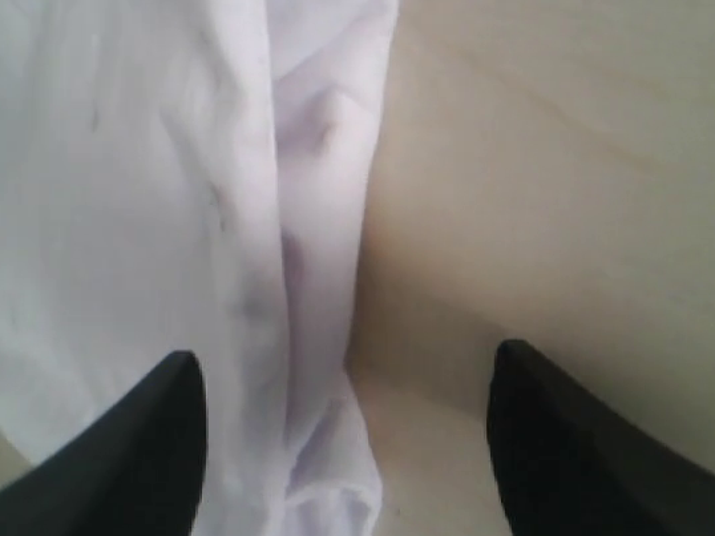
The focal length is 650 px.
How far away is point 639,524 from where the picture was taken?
0.069 metres

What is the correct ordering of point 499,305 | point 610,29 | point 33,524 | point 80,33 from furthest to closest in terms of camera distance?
point 80,33 → point 499,305 → point 610,29 → point 33,524

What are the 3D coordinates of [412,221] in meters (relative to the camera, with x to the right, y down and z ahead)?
(0.012, -0.010, 0.139)

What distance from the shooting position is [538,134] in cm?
11.8

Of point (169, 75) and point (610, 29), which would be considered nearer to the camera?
point (610, 29)

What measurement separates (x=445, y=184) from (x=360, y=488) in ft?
0.243

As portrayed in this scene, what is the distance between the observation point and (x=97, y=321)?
232mm

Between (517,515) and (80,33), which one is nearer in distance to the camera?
(517,515)

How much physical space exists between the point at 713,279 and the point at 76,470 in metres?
0.095

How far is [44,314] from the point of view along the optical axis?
257mm

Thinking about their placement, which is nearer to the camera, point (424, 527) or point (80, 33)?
point (424, 527)

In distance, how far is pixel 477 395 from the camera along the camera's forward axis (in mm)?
138

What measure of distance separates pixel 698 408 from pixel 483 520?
0.173 feet

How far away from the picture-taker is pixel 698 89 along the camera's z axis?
10.1 centimetres

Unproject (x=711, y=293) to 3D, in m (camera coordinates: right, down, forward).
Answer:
(0.056, 0.004, 0.106)

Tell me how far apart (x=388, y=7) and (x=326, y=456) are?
10.0 centimetres

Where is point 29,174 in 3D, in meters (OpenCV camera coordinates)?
(-0.125, -0.036, 0.248)

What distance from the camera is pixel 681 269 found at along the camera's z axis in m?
0.108

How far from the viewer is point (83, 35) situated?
0.677ft

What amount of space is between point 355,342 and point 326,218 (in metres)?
0.035

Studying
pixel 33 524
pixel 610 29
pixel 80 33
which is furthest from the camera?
pixel 80 33

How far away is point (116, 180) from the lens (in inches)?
8.17

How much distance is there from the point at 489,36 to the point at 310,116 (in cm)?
4.0
